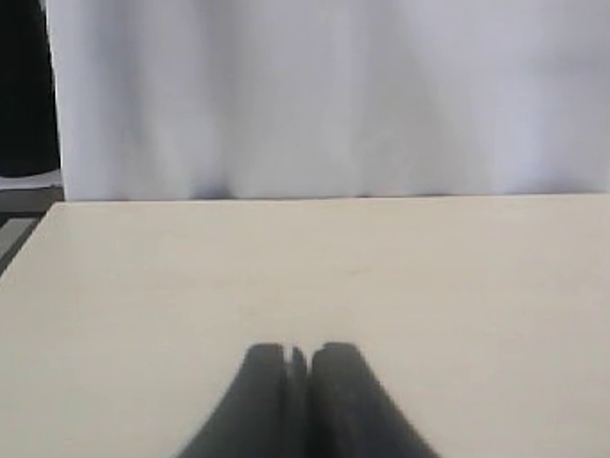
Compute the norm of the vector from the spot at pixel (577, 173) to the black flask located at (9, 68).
48.6 centimeters

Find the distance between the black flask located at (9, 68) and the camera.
76.7 centimeters

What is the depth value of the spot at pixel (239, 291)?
58.3 centimeters

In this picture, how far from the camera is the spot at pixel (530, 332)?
52.3 centimeters

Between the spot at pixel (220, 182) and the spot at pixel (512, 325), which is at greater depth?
the spot at pixel (220, 182)

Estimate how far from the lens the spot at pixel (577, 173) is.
69.1 centimeters

